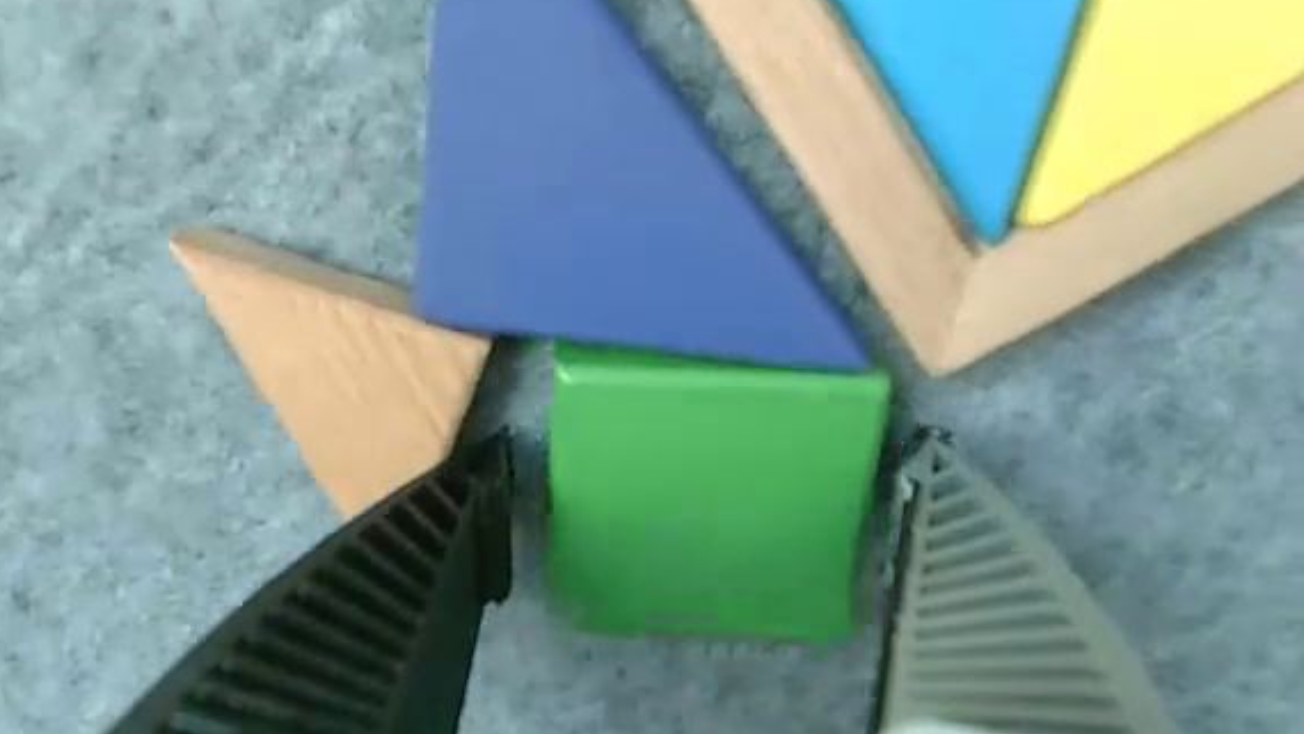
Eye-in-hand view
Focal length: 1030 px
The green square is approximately 3.4 cm in width.
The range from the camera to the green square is 11.2 cm.
